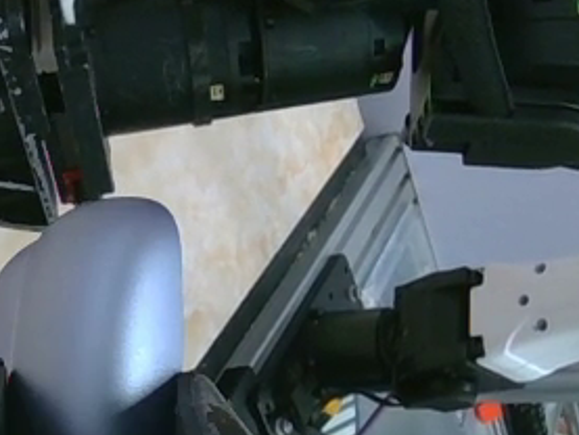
The spot at x=575, y=26 has a depth from the camera of 30.8 cm.
From the camera's viewpoint, the farther of the spot at x=161, y=97 and the spot at x=235, y=243 is the spot at x=235, y=243.
In this image, the depth of the spot at x=446, y=364 is roughly 60.2 cm.
Of the spot at x=285, y=134 and the spot at x=134, y=247, the one sitting further away is the spot at x=285, y=134.
